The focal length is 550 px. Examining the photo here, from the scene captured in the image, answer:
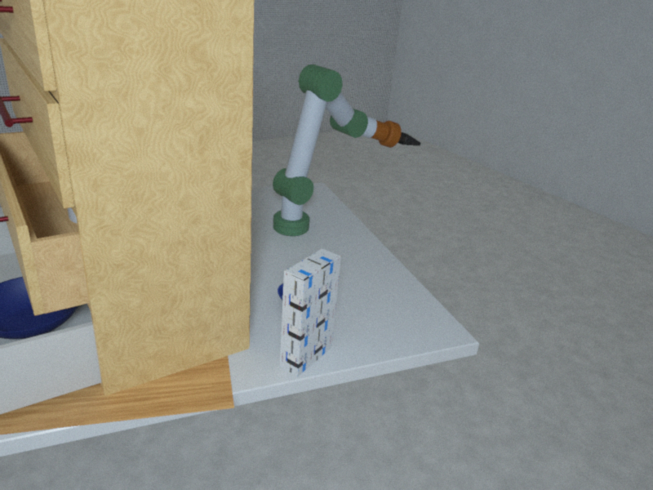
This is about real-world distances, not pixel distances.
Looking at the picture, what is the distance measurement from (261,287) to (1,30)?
2.044ft

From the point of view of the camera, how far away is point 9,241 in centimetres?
109.3

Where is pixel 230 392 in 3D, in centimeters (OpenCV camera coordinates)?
(-14.5, 22.3, 82.6)

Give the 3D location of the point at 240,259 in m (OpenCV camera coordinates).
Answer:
(-0.131, 0.022, 0.828)

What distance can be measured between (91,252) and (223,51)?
0.993 ft

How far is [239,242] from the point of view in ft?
2.668

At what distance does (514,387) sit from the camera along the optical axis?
6.951 ft

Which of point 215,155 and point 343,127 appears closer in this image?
point 215,155

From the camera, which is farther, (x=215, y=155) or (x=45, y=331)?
(x=45, y=331)

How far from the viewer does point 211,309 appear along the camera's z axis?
0.840 meters

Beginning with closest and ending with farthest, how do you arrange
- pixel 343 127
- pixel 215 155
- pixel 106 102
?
pixel 106 102 < pixel 215 155 < pixel 343 127

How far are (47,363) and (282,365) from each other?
0.339 metres

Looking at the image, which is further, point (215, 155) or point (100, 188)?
point (215, 155)

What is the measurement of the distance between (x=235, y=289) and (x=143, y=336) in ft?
0.495

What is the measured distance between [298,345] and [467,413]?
1.341 meters

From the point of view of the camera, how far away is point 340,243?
1.283 meters

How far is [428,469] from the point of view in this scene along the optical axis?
174.2 cm

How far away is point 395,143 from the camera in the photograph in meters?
1.444

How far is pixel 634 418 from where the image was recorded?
6.622ft

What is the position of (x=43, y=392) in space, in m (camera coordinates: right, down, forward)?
(-0.396, 0.206, 0.763)

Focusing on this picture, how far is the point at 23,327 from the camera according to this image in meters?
0.896

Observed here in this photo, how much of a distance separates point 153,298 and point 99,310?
0.239 ft

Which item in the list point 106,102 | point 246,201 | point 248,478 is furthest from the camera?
point 248,478
